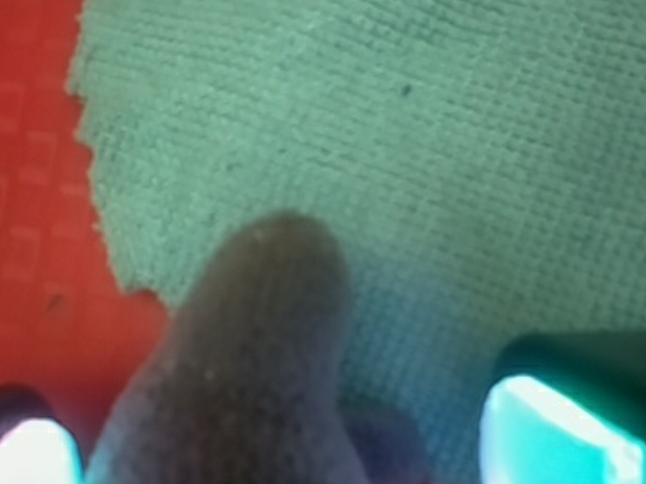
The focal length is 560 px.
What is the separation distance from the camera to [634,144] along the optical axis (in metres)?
0.08

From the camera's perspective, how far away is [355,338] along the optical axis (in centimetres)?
7.9

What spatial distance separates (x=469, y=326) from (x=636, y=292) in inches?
0.86

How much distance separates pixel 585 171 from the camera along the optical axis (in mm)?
76

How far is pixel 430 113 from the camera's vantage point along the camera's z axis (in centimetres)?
7.9

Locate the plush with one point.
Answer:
[248, 438]

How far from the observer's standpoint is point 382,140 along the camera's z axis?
0.263 ft

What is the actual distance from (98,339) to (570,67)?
0.08 meters

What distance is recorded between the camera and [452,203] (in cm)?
7.8

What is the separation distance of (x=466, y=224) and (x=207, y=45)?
4.6cm

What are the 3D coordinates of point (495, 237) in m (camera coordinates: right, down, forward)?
(0.023, -0.001, 0.077)

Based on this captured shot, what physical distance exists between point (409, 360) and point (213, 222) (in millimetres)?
34

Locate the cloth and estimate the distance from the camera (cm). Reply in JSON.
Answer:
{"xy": [476, 62], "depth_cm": 7.9}

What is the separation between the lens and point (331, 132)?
81 mm

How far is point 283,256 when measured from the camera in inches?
2.72

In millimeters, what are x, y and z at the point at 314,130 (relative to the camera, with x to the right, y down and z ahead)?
(-1, -16, 81)
